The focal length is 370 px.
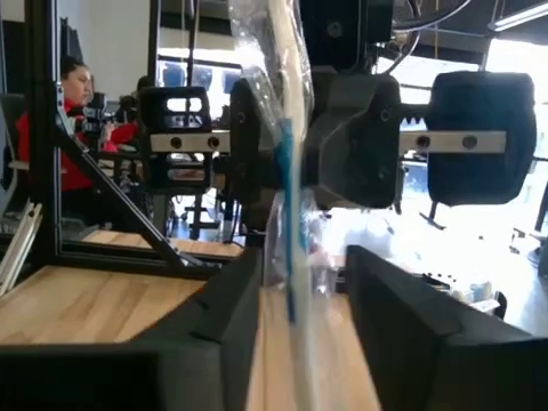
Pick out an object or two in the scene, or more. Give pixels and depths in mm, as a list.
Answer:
- wrapper (282, 217): 113 mm

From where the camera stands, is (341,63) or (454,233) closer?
(341,63)

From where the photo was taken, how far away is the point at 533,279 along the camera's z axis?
2.895 metres

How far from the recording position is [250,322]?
0.085 metres

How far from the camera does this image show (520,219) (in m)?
3.804

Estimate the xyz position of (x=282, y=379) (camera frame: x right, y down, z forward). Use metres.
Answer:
(0.010, 0.196, 0.418)

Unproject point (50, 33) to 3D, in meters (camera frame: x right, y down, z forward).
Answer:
(-0.327, -0.252, 0.537)

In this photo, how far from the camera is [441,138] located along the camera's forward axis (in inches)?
6.86

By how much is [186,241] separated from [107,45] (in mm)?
3323

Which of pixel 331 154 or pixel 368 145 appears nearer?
pixel 331 154

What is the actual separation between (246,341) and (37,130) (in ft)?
2.031

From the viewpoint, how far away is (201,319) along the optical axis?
6.4 cm

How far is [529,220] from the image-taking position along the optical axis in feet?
12.047

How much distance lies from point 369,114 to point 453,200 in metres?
0.066

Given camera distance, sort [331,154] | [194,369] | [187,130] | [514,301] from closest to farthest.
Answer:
[194,369]
[331,154]
[187,130]
[514,301]

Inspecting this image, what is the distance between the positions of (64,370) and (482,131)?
0.612 ft

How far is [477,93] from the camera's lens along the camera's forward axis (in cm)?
17.4

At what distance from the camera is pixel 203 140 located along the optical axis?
0.195 m
